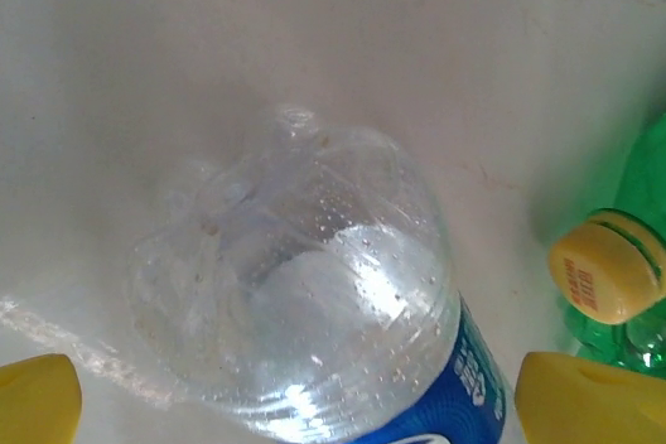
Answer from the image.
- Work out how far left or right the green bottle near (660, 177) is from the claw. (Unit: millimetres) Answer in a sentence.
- The off-center distance of the green bottle near (660, 177) from the gripper centerline is 115 millimetres right.
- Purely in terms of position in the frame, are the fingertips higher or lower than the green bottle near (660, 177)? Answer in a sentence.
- The fingertips are lower in the frame.
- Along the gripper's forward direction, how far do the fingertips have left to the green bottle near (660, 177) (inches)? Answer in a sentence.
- The green bottle near (660, 177) lies ahead of the gripper tips, along the gripper axis, by 2.9 inches.
